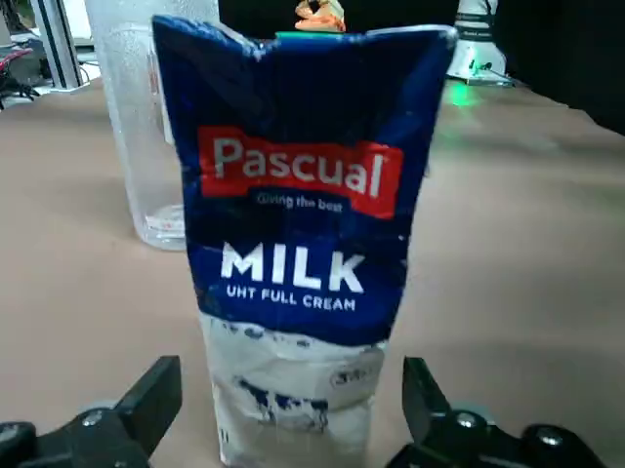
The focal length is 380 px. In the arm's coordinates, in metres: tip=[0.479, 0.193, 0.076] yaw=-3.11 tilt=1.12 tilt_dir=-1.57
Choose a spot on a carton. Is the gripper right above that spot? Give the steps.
Carton: pixel (298, 245)
Going straight down, the gripper lands at: (292, 457)
Error right in the picture ≈ 0.001 m
Error up in the picture ≈ -0.009 m, ignoring height (the point only appears above the landing spot because of the viewpoint)
Picture right, in the arm's axes = (cos(yaw), sin(yaw)) = (cos(-3.11), sin(-3.11)) = (-1.000, -0.032)
Picture up, in the arm's axes = (-sin(yaw), cos(yaw)) = (0.032, -1.000)
Move = error right × picture right + error up × picture up = 0.001 × (-1.000, -0.032) + (-0.009) × (0.032, -1.000) = (-0.001, 0.009) m
Target = tip + move = (0.479, 0.193) + (-0.001, 0.009) = (0.478, 0.202) m
Distance to move = √((-0.001)² + 0.009²) = 0.009 m
Lined up (within 0.02 m)? 0.009 < 0.02, so yes
